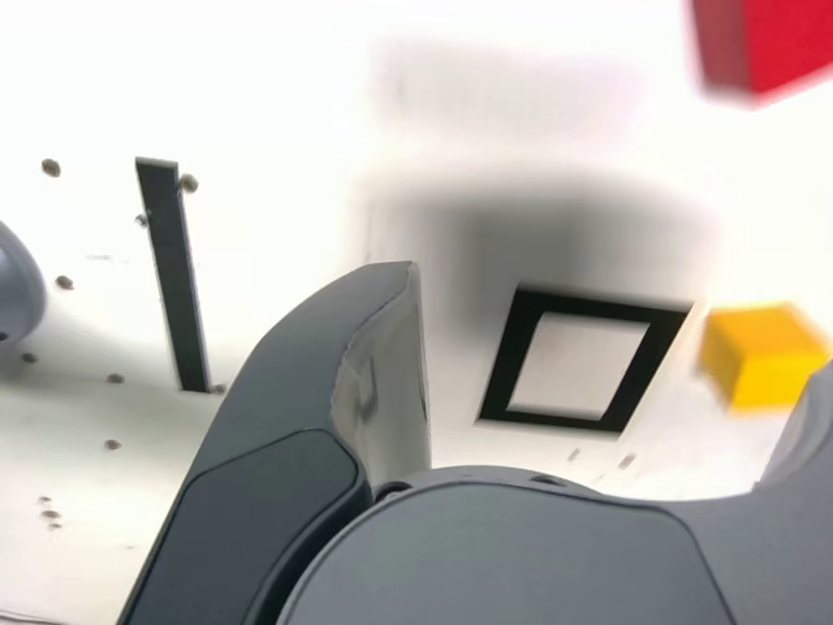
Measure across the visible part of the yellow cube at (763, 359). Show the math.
True size ≈ 5.2 cm
Opposite edges: (761, 307), (765, 406)
Size in pixels = √((765 − 761)² + (406 − 307)²) = 99 px
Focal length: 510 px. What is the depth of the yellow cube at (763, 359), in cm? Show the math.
Depth = focal length × true size / size in pixels = 510 × 5.2 / 99 = 26.8 cm
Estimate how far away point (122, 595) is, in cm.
48.0
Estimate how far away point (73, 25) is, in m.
0.203
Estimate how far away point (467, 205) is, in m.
0.243
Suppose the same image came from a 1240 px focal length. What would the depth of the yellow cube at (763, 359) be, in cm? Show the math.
Depth = focal length × true size / size in pixels = 1240 × 5.2 / 99 = 65.1 cm
